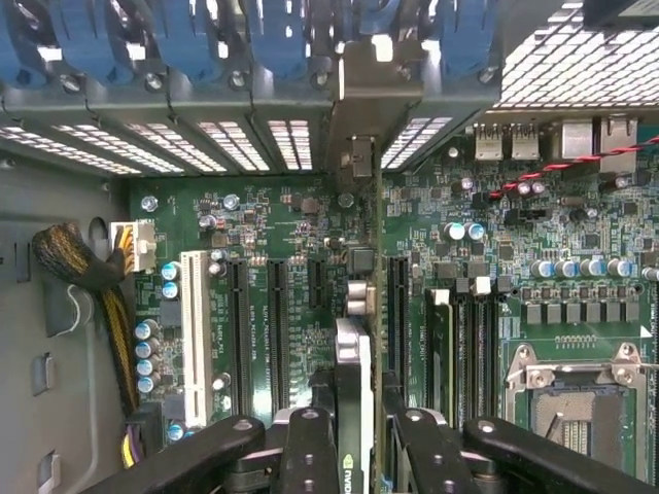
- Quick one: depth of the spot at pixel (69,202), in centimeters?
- Estimated at 16.8cm.
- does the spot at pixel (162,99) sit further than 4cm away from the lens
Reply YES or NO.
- YES
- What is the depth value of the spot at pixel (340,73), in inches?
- The depth is 4.0in.
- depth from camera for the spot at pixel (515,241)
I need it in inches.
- It's roughly 8.3in from the lens.
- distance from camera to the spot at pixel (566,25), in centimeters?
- Around 10.5cm.
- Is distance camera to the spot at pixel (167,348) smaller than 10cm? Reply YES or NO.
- NO
